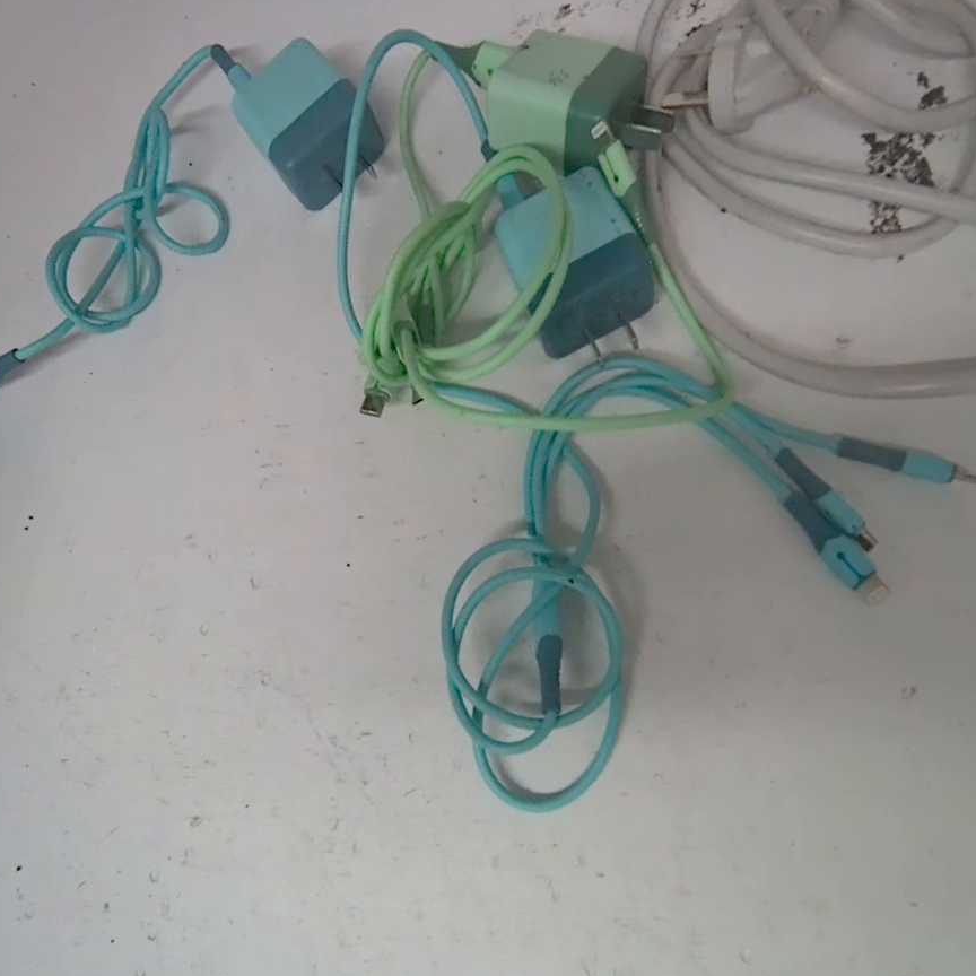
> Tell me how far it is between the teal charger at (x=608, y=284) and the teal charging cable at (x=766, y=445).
Around 70 mm, point to point.
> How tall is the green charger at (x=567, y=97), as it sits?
Its top is 36 mm up.
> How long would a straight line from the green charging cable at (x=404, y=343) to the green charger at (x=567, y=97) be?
They're about 95 mm apart.
